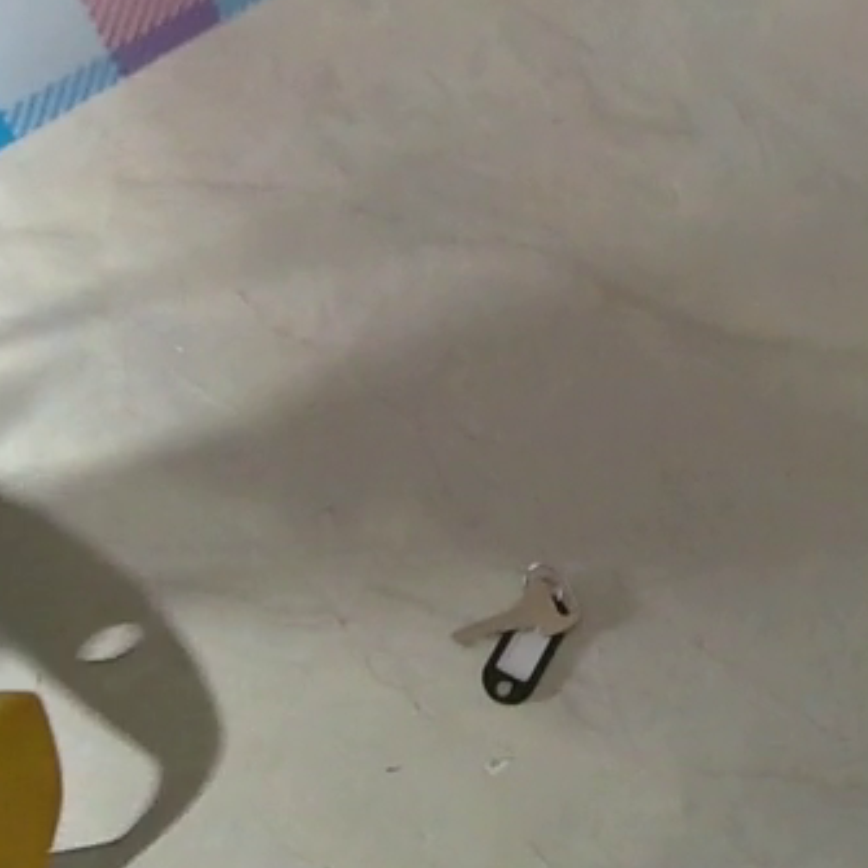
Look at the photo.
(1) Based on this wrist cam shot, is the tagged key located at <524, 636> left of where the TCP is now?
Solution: No
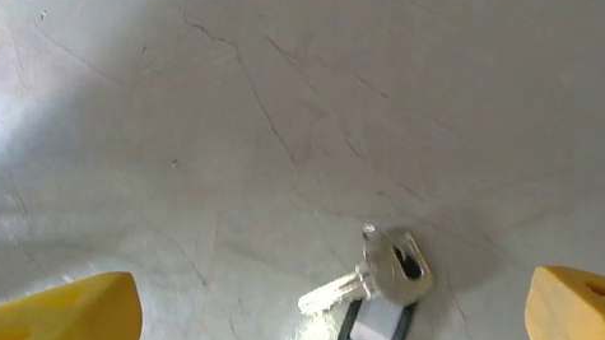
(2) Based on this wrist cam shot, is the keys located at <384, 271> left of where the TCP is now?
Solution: No
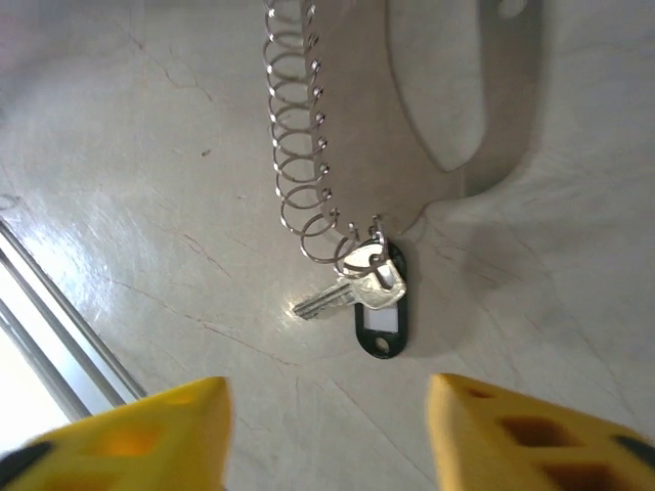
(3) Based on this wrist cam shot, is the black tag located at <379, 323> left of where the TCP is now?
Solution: No
